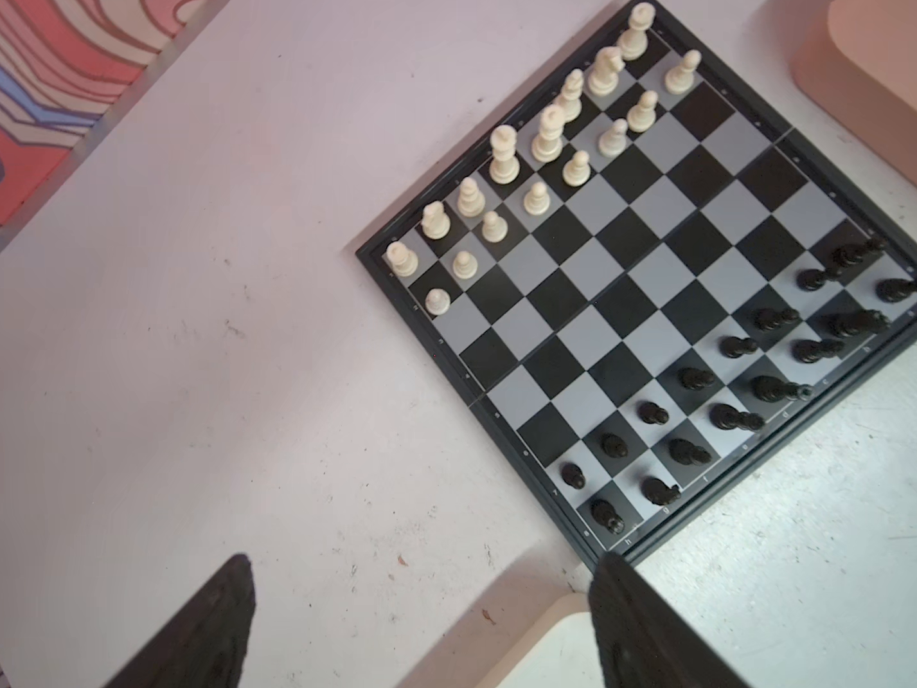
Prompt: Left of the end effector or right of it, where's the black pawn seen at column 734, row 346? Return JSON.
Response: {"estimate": "right"}

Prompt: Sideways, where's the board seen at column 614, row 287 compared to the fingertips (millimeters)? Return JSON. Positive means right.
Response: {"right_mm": 124}

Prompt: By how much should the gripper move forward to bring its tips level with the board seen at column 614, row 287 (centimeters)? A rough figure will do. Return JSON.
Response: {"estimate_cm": 19}

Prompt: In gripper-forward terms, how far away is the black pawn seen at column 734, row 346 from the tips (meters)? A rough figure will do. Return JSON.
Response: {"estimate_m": 0.15}

